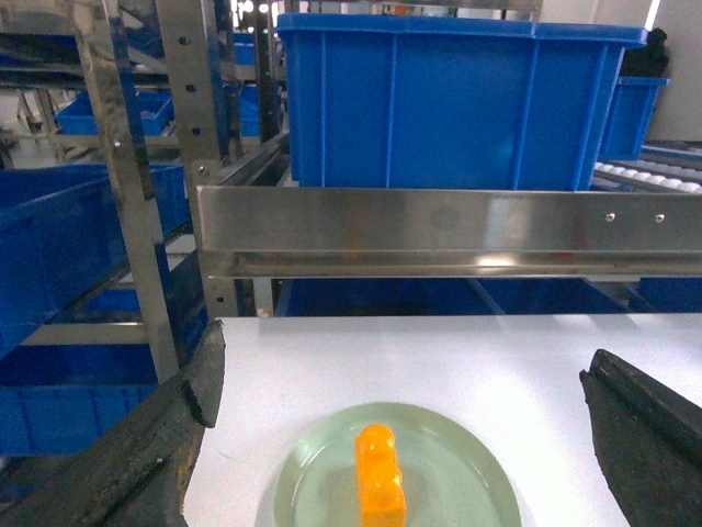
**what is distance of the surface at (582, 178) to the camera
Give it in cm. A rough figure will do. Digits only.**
47

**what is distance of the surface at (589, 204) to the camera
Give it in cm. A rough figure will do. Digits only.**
47

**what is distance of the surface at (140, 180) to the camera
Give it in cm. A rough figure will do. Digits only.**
54

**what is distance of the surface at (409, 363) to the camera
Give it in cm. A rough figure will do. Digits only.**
49

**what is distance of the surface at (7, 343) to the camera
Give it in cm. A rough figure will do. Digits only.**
54

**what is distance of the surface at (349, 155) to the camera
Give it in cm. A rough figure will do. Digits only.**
45

